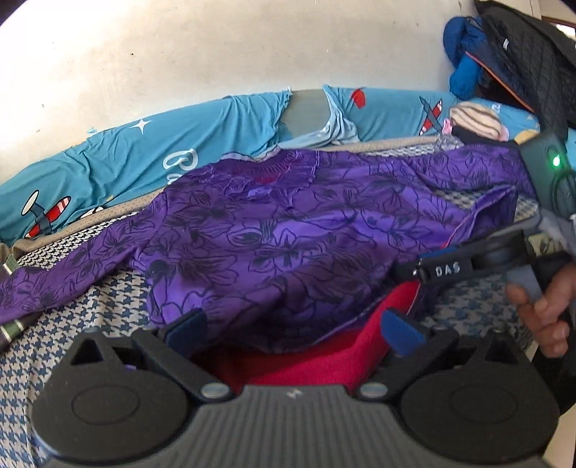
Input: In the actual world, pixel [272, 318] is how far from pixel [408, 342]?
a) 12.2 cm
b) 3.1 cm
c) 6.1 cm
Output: a
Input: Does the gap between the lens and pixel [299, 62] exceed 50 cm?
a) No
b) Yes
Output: b
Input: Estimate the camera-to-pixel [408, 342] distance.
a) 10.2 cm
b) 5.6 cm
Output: a
